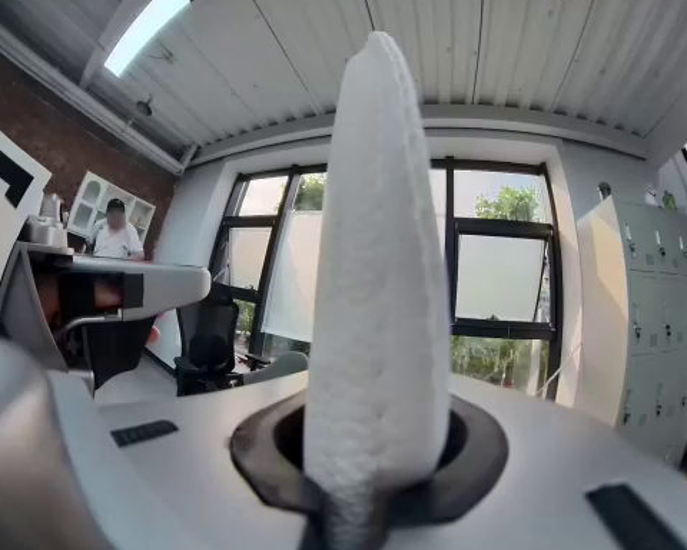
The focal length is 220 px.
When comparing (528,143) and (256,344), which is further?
(256,344)

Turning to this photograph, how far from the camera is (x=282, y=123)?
6.399 ft

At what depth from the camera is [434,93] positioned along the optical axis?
1.297 m

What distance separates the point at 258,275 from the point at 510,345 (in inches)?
96.50

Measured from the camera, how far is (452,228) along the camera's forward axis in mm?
1526

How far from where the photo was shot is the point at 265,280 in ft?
6.737

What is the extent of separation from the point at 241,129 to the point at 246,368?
8.347ft

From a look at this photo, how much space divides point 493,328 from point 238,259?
2.596m

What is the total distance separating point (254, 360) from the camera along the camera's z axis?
152.3cm

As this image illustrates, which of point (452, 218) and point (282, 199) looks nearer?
point (452, 218)

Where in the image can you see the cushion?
[375,300]

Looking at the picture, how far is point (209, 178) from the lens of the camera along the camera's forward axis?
7.779 ft

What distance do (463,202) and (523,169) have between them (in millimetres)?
691

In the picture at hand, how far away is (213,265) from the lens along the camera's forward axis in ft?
7.867

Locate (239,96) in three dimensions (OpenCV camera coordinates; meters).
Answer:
(-1.064, -1.686, 1.638)

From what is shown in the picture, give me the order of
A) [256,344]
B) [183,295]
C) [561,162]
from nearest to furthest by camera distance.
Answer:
1. [183,295]
2. [561,162]
3. [256,344]

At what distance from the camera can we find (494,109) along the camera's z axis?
118.6 centimetres

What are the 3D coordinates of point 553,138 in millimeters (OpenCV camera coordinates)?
(1675, -1111, 1059)
